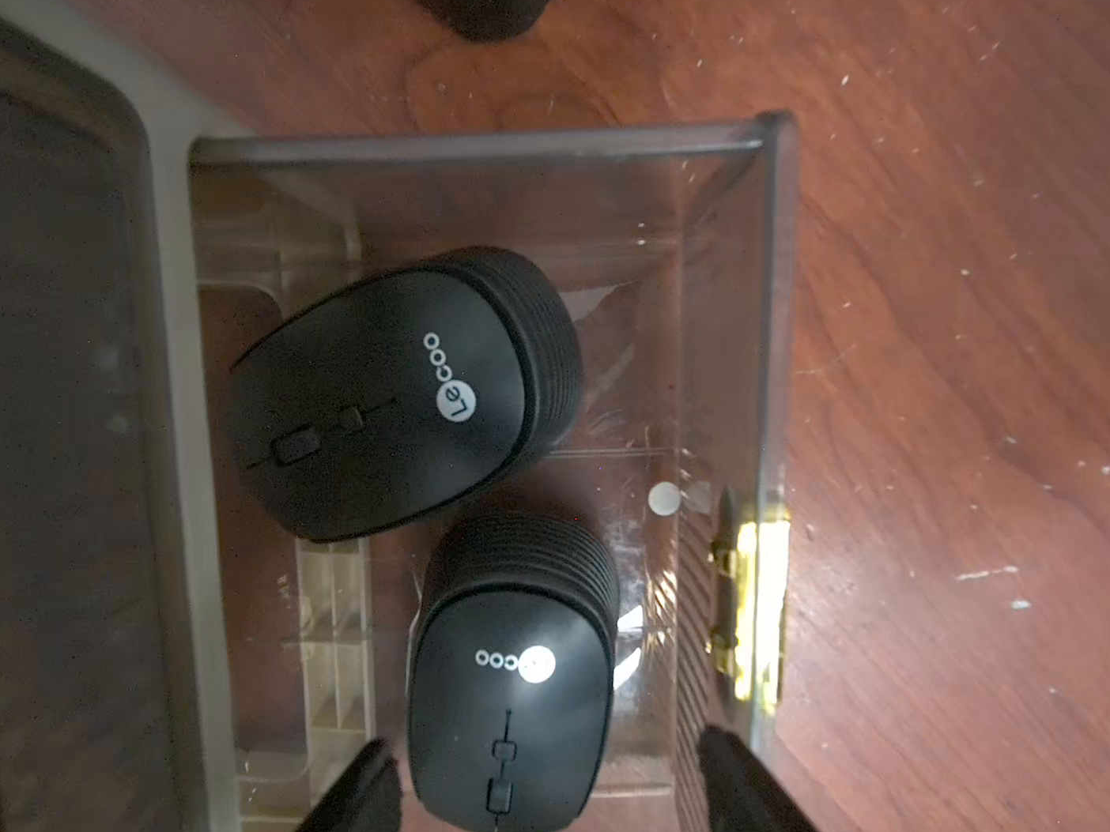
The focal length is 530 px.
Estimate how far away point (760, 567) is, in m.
0.117
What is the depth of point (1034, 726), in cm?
18.3
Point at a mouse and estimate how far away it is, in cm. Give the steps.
Position in the image: (507, 712)
Edge pixels: (409, 669), (612, 680)
Apparent size = √((612 − 409)² + (680 − 669)²) = 203 px
Real size ≈ 5.2 cm
Distance = focal length × real size ÷ apparent size = 530 × 5.2 ÷ 203 = 13.6 cm
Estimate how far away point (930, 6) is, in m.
0.153
